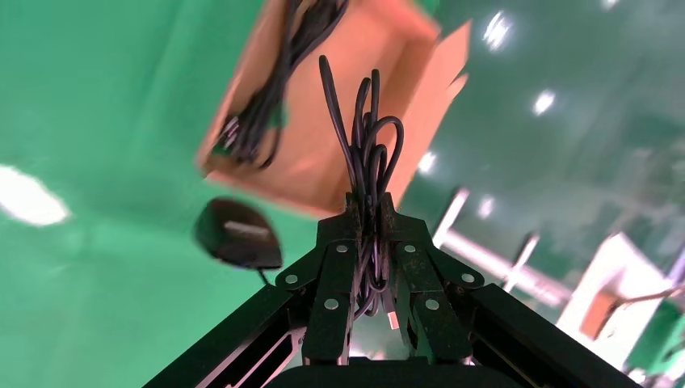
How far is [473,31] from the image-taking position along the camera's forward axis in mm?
513

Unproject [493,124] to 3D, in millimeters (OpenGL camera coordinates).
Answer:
(256, 127, -602)

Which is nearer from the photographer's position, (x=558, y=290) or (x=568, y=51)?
(x=568, y=51)

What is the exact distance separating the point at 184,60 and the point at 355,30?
0.633 feet

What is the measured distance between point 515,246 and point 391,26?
1.835ft

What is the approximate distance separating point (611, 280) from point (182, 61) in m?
1.39

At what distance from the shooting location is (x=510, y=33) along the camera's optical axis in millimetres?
556

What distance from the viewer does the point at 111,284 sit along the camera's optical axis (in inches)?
13.63

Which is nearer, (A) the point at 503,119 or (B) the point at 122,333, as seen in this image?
(B) the point at 122,333

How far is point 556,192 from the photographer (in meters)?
0.79

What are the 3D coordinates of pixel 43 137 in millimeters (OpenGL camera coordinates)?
(-245, 49, -284)

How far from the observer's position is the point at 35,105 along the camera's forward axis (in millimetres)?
275

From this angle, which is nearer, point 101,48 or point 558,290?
point 101,48

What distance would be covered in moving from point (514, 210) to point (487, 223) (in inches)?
3.27

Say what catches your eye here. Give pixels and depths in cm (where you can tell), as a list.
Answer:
- mouse [237, 234]
- box [320, 144]: 42.8 cm
- power cord [278, 81]

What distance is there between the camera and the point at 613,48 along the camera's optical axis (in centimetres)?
74.0

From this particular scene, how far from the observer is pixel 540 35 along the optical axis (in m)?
0.60

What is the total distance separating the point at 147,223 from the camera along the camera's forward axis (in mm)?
346
